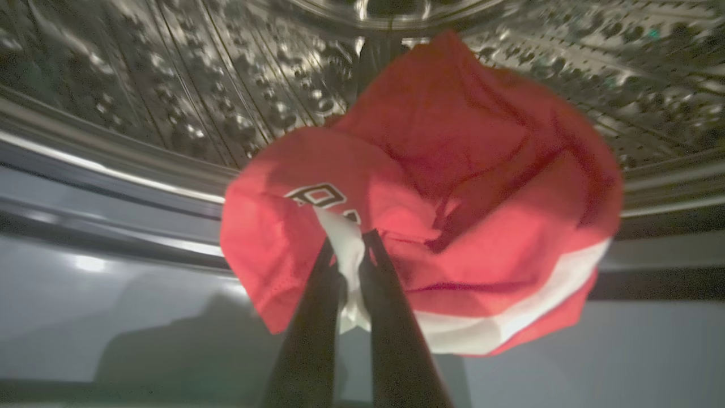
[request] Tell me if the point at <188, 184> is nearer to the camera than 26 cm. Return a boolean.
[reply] True
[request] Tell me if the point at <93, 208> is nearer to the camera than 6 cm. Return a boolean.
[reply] False
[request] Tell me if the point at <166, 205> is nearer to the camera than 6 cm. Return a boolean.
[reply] False
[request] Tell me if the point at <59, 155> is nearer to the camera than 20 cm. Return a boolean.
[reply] True
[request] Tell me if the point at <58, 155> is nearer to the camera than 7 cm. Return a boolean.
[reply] False
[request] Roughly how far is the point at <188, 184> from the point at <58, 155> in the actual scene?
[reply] Approximately 54 mm
